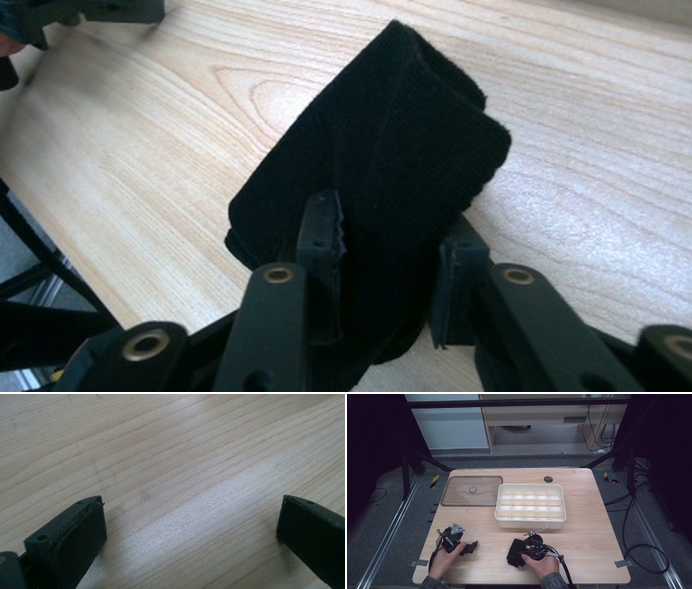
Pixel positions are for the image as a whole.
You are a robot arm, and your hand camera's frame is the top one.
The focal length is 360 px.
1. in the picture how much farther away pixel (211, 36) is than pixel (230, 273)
3.7 cm
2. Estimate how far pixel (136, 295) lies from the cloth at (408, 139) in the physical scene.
15.4 cm
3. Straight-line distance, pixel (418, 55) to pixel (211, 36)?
14.7 cm
